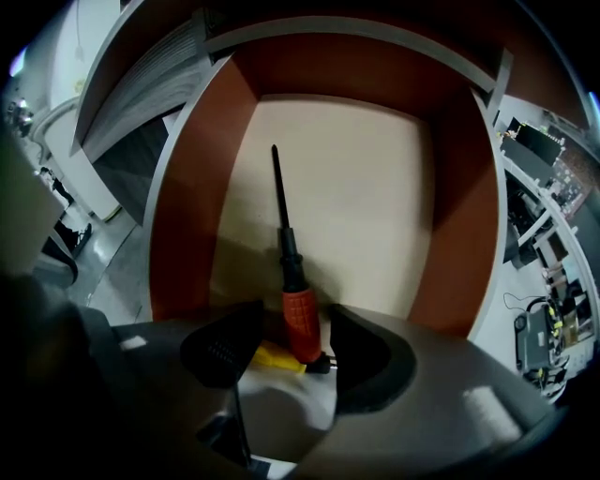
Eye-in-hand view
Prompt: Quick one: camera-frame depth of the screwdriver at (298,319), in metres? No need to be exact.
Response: About 0.09 m.

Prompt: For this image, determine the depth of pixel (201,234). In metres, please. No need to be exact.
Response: About 0.09 m.

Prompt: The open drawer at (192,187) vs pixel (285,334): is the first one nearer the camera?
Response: Yes.

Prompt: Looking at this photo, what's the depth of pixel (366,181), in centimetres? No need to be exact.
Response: About 10 cm.

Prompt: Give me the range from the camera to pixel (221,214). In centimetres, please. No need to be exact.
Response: About 11 cm.

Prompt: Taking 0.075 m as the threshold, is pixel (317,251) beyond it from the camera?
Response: Yes.

